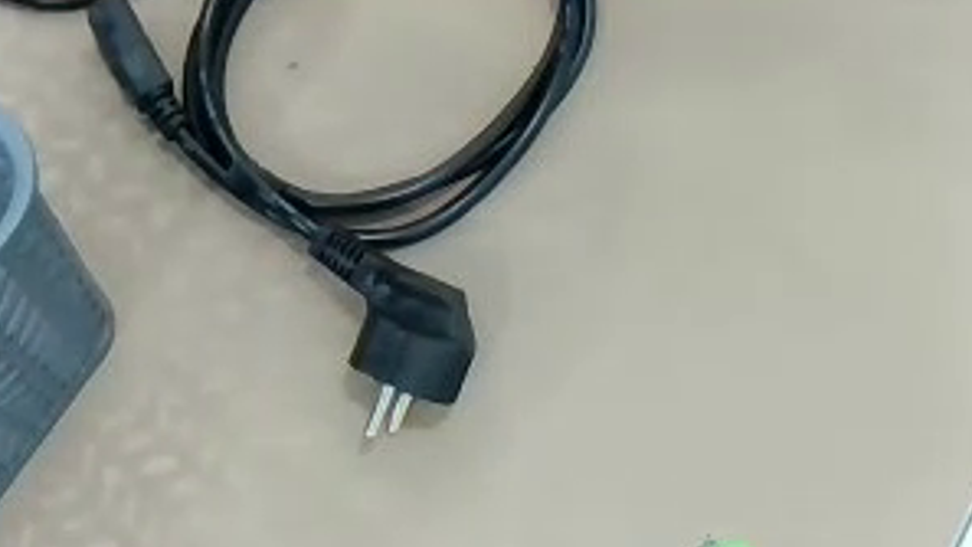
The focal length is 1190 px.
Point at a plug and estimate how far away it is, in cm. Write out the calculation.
Pixel: (417, 342)
Edge pixels: (355, 347), (472, 347)
Span in the image = 472 − 355 = 117 px
Physical span ≈ 3.6 cm
Depth = focal length × physical span ÷ span in the image = 1190 × 3.6 ÷ 117 = 36.6 cm
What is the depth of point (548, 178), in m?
0.409
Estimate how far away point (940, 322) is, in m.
0.385
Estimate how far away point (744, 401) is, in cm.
38.0
